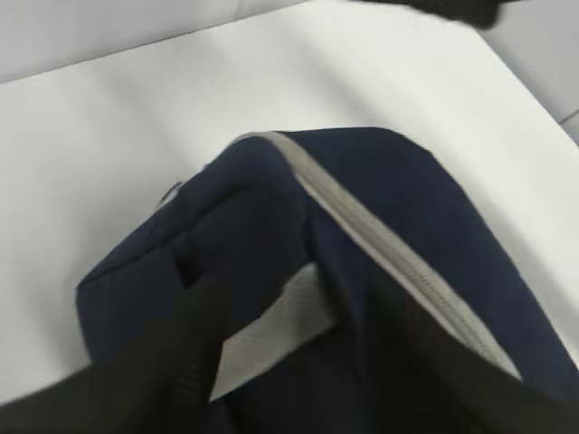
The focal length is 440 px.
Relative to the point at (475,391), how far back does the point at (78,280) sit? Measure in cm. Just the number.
25.5
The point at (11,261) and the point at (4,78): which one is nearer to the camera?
point at (11,261)
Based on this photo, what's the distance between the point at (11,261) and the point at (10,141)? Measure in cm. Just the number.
10.2
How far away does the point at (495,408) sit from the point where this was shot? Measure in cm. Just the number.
6.3
